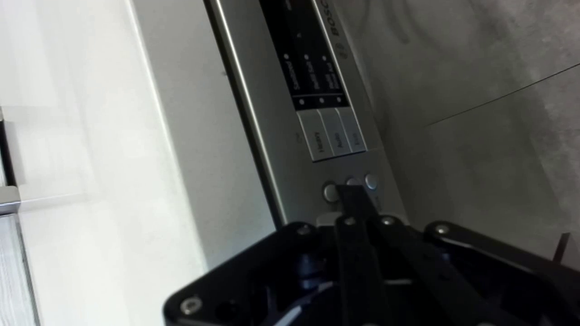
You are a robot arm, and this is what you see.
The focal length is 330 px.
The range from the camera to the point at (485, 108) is 82.9 cm.
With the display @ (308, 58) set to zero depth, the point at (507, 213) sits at 62.1 cm.
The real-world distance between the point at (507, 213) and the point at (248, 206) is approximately 87.3 cm.
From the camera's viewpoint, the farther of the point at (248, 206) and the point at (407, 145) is the point at (407, 145).
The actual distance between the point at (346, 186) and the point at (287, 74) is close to 7.2 cm.
